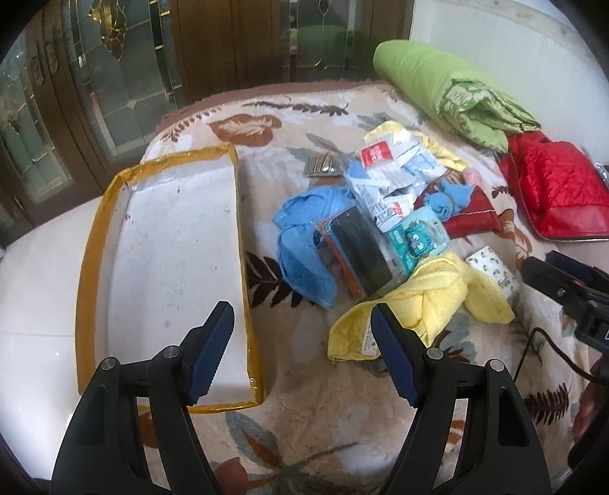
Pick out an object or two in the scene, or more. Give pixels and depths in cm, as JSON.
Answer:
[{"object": "yellow towel", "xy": [414, 304], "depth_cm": 18.6}, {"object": "leaf-patterned blanket", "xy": [324, 399], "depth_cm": 16.3}, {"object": "dark packet", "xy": [360, 253], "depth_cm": 19.7}, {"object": "blue cloth", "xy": [304, 243], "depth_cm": 20.1}]

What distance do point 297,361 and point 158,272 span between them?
0.557 feet

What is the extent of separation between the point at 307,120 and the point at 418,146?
0.22m

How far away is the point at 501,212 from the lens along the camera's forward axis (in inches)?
11.48

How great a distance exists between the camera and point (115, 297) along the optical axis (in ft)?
0.65

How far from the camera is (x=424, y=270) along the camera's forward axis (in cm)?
19.4

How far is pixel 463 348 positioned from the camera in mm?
177

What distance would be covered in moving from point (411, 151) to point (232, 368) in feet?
1.09

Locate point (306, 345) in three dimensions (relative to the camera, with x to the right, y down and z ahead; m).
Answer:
(0.004, 0.082, 0.191)

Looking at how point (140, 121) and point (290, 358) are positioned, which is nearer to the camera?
point (290, 358)

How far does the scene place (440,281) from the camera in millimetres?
174

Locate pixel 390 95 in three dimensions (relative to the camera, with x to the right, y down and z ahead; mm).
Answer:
(232, -404, 486)

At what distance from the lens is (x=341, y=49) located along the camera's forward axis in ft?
2.35

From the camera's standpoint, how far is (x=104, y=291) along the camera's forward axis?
0.630 ft

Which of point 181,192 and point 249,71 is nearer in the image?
point 181,192

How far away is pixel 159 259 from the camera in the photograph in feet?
0.74

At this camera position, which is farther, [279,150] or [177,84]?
[177,84]

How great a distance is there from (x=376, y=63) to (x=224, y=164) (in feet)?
2.23
